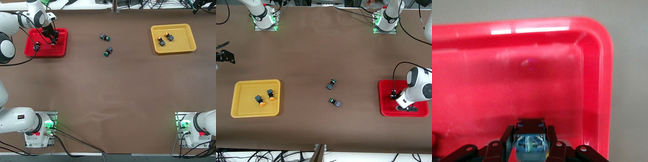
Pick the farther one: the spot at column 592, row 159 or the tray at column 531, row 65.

The more distant is the tray at column 531, row 65.

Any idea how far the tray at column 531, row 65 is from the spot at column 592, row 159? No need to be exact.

Best guess: 116 mm.

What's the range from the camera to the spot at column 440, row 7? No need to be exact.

Depth: 155 mm.

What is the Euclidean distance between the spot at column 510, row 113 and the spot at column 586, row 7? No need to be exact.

Roughly 163 mm.

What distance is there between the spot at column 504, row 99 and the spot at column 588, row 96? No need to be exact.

Just about 108 mm.

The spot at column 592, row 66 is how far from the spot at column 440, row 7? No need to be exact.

I get 189 mm.

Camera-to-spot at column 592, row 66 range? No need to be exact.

Somewhere near 164 mm.

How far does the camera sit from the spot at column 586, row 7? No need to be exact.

The depth is 162 mm.

